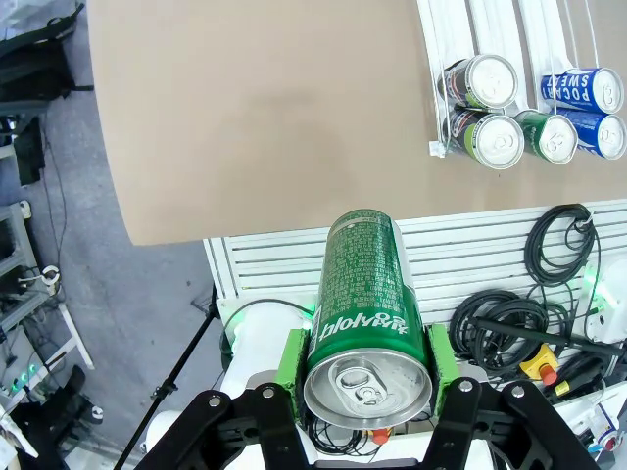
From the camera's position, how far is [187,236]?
54.8cm

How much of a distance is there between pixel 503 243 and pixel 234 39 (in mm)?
598

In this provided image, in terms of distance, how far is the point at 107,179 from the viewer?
1489mm

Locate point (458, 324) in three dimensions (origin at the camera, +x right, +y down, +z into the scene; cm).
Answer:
(30.3, 17.9, 68.3)

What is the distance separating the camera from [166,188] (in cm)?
52.2

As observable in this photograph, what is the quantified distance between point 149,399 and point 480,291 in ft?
7.15

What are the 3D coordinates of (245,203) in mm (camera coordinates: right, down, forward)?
(-98, -52, 515)

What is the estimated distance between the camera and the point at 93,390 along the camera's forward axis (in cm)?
211.1

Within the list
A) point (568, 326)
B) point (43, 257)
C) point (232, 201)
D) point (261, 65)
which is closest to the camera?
point (261, 65)

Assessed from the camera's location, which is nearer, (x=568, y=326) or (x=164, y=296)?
(x=568, y=326)

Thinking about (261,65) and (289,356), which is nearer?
(289,356)

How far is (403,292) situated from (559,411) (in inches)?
37.35

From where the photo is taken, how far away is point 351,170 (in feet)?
1.57

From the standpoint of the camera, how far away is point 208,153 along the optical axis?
0.49m

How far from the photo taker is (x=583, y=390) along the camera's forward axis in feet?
2.35

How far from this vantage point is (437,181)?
1.539ft

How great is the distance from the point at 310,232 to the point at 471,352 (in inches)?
17.25

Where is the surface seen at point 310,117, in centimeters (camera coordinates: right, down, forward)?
(-0.3, -16.2, 45.9)

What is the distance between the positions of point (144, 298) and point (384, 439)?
1.44 m

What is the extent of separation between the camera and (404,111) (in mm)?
439

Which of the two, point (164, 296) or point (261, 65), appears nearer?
point (261, 65)

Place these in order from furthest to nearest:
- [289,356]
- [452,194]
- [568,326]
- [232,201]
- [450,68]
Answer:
1. [568,326]
2. [232,201]
3. [452,194]
4. [450,68]
5. [289,356]

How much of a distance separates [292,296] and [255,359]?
181mm
